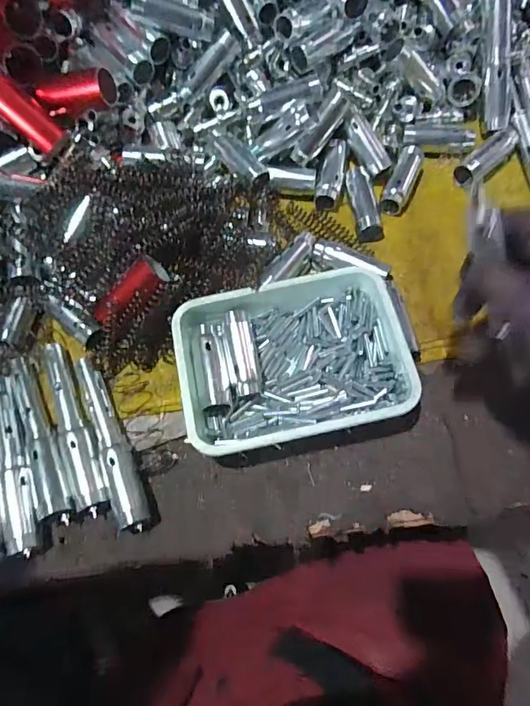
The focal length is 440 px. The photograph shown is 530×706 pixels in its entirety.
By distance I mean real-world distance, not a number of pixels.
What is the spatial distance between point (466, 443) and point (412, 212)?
221mm

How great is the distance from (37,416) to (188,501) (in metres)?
0.139

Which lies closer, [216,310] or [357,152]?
[216,310]

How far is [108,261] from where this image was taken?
1.154 feet

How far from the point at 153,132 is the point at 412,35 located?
266mm

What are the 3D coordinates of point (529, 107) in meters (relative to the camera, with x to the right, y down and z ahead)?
(0.254, -0.236, 0.425)

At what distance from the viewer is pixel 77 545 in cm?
33.7

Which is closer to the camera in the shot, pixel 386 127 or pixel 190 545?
pixel 190 545

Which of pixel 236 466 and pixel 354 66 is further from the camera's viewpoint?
pixel 354 66

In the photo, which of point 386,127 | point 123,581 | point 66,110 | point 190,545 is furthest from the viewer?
point 123,581

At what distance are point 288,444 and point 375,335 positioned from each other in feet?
0.366

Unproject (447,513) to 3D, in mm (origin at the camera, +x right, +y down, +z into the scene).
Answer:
(138, 122, 336)

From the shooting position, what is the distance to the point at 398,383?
13.18 inches

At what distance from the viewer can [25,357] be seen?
14.93 inches

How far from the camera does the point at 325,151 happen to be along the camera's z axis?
0.433 meters

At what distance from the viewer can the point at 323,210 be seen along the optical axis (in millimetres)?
429

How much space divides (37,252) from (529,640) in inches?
39.76

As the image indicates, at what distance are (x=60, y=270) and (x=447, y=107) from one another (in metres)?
0.408

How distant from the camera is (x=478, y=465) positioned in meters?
0.346

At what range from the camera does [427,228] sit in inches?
16.53

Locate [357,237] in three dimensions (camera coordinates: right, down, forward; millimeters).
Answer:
(86, -107, 412)

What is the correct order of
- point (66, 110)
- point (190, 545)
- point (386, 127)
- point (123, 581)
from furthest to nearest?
point (123, 581) → point (386, 127) → point (66, 110) → point (190, 545)

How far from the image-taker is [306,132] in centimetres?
40.8
